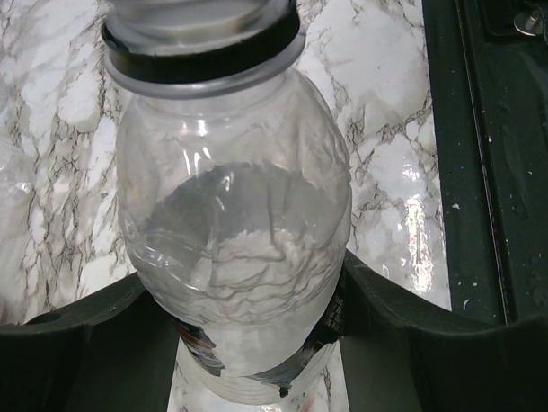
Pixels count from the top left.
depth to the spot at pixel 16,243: 299 mm
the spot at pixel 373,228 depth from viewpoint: 255 mm
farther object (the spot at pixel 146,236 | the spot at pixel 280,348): the spot at pixel 280,348
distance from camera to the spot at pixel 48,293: 276 mm
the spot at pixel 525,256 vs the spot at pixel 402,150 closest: the spot at pixel 525,256
